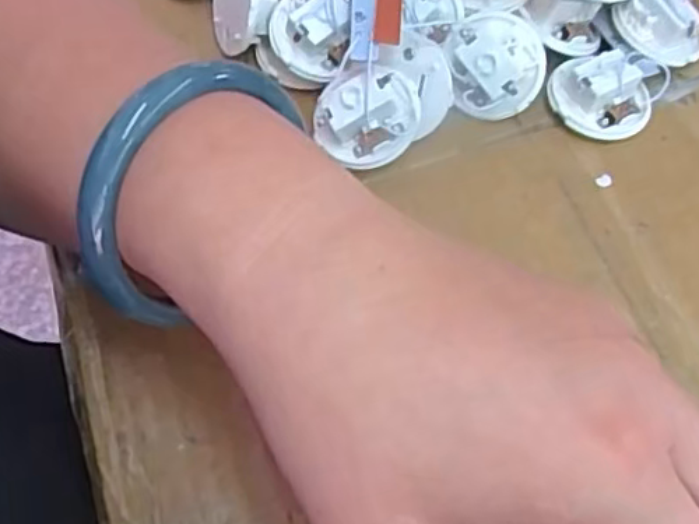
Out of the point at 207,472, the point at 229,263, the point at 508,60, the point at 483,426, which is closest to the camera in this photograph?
the point at 483,426

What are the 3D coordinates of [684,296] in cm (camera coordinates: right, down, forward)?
(10.9, 1.1, 26.6)

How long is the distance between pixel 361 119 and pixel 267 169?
101 millimetres

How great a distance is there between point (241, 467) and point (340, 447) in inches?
3.66

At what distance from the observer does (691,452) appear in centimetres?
16.8

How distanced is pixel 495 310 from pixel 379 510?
46 millimetres

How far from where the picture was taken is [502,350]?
0.164 meters

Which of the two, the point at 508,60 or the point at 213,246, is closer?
the point at 213,246

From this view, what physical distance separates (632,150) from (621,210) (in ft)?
0.088

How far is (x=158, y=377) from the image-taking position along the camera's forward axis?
10.46 inches

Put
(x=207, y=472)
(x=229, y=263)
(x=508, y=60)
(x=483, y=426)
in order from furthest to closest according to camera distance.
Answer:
(x=508, y=60) → (x=207, y=472) → (x=229, y=263) → (x=483, y=426)

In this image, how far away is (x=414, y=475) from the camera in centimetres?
16.0

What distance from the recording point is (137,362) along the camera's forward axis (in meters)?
0.268

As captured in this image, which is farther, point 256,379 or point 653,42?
point 653,42

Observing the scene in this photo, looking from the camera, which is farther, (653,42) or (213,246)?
(653,42)

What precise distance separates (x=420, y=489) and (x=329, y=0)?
0.636ft

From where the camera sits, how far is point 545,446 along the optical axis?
0.512 feet

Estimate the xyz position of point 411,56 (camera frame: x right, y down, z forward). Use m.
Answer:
(0.022, -0.074, 0.293)

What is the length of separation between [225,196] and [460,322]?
59 millimetres

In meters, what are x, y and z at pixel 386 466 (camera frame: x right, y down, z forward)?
(0.007, 0.039, 0.162)

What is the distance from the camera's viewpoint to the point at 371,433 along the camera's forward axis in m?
0.162

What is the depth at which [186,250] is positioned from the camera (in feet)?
0.604

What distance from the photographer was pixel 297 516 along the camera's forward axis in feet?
0.793
